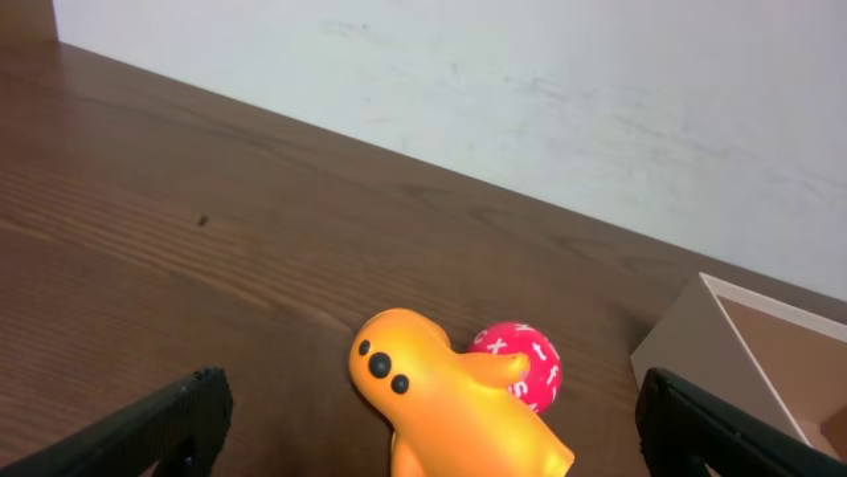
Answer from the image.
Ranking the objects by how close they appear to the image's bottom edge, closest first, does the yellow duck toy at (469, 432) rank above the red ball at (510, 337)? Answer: yes
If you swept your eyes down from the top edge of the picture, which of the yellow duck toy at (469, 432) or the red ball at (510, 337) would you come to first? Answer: the red ball
